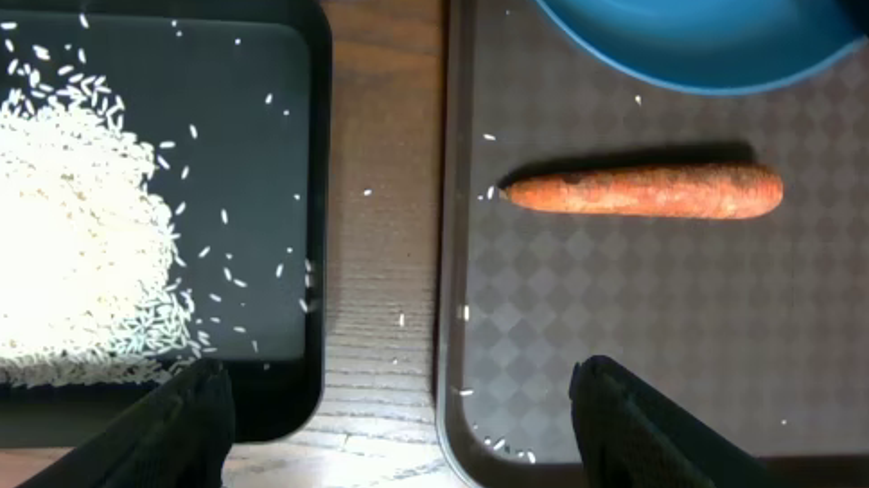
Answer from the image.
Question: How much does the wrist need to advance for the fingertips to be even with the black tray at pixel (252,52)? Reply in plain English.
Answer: Estimated 19.1 centimeters.

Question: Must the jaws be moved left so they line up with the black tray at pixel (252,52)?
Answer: Yes.

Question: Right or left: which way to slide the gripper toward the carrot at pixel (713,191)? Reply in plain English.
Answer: The answer is right.

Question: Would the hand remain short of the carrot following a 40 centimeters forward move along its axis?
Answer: No.

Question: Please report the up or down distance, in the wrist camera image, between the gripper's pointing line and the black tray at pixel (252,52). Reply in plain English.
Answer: Shift 0.9 centimeters up to line up.

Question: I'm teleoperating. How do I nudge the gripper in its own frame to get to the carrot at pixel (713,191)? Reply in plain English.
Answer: It's 14.3 centimeters right, 4.7 centimeters down and 16.4 centimeters forward in the gripper's frame.

